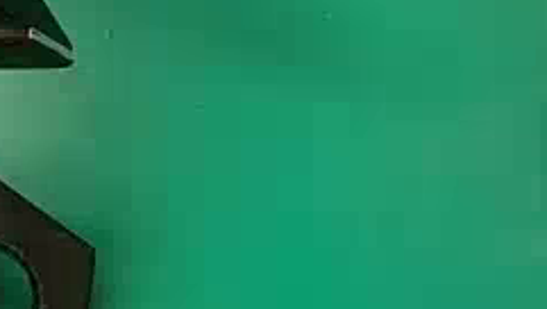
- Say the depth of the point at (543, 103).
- 0.449 m
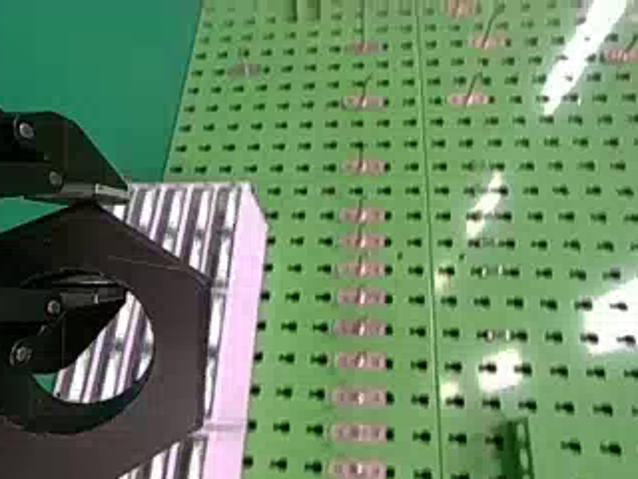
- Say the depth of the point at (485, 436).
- 0.603 m
